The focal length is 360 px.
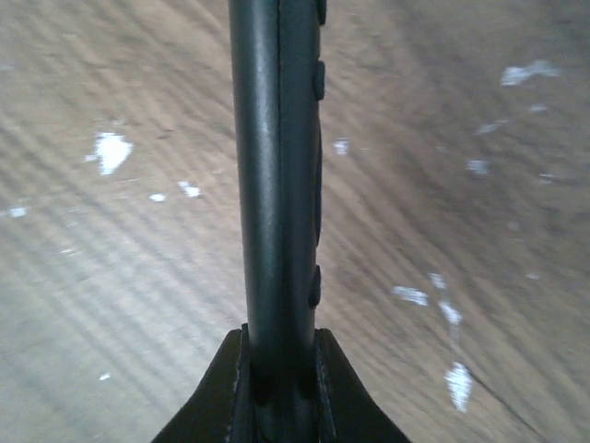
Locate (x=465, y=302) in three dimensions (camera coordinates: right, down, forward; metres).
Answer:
(0.081, 0.038, 0.169)

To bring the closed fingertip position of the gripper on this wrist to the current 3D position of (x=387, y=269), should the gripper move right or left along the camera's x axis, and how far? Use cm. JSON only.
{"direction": "right", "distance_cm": 4.3}

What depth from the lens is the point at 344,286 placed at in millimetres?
173

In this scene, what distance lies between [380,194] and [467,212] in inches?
1.63

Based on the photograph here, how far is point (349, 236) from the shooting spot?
171mm

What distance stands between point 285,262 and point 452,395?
157 millimetres

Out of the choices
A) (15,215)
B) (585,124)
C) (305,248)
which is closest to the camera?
(305,248)

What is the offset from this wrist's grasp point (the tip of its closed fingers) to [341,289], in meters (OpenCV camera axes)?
(0.022, -0.002, 0.078)

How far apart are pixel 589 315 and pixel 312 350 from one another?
0.17m

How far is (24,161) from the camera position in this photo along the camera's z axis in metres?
0.18

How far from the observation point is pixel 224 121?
17.1 cm

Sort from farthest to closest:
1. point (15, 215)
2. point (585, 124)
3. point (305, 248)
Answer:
point (15, 215) → point (585, 124) → point (305, 248)

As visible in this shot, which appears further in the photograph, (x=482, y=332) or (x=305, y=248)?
(x=482, y=332)

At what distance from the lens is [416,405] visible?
174 mm

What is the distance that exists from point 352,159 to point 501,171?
0.225 ft

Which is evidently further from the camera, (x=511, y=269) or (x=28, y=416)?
(x=28, y=416)

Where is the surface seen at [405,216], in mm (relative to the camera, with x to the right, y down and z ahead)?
(52, -2, 169)

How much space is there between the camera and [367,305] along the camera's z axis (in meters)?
0.17

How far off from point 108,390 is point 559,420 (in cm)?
22.3

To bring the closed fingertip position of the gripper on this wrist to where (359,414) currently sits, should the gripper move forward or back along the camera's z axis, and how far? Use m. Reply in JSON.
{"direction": "back", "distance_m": 0.040}

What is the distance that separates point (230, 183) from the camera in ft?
0.57

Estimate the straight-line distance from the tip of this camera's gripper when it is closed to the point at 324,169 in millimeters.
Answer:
96

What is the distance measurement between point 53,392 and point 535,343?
24.4cm

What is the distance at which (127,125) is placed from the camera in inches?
6.85

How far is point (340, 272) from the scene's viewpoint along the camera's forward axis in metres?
0.17

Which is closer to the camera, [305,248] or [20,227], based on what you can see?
[305,248]

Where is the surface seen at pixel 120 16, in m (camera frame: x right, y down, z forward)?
(-0.083, -0.098, 0.170)
